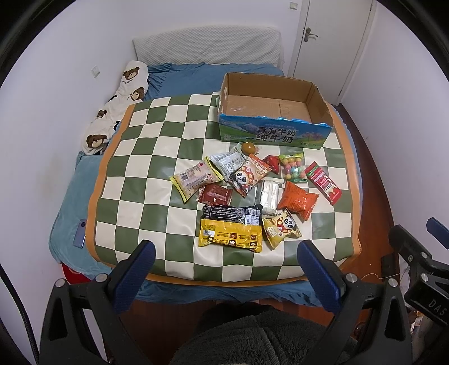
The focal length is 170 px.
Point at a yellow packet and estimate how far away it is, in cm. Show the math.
Location: (228, 233)
Edge pixels: (199, 232), (261, 239)
Apparent size = √((261 - 199)² + (239 - 232)²) = 62 px
True size ≈ 16.2 cm
Distance from the camera = focal length × true size / apparent size = 170 × 16.2 / 62 = 44.4 cm
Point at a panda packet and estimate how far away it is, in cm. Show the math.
Location: (254, 169)
Edge pixels: (235, 188), (262, 160)
Apparent size = √((262 - 235)² + (188 - 160)²) = 39 px
True size ≈ 11.7 cm
Distance from the camera = focal length × true size / apparent size = 170 × 11.7 / 39 = 51.0 cm
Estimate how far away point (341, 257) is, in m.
0.41
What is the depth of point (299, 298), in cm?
61.4
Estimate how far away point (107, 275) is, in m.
0.07
